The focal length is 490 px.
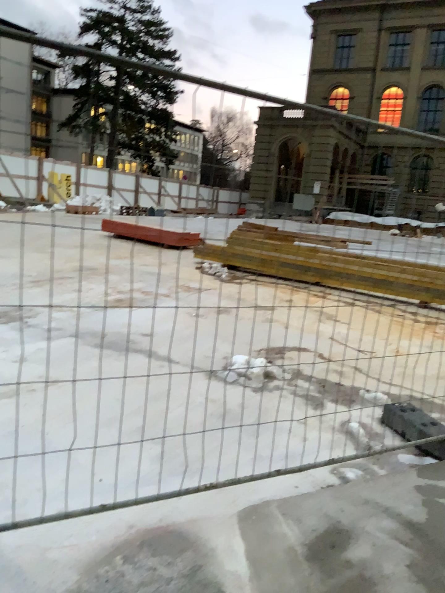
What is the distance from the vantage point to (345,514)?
247 centimetres

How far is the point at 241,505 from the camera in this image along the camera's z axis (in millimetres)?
2486

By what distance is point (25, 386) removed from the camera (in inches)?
140

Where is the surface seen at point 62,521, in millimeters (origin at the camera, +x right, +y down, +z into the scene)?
(-712, 1036, 2205)

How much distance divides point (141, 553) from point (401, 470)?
1659 millimetres

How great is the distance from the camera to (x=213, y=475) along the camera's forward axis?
259cm

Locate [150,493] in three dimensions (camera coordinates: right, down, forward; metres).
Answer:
(-0.35, 1.00, 2.41)

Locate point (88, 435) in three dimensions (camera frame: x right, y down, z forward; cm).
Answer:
(-79, 86, 289)

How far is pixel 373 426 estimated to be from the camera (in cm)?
356

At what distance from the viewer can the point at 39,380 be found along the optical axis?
3.69 metres

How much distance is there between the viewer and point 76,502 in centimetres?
239

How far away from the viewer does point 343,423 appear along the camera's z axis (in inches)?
139

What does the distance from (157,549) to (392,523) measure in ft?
3.77

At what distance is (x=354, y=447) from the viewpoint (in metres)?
3.22
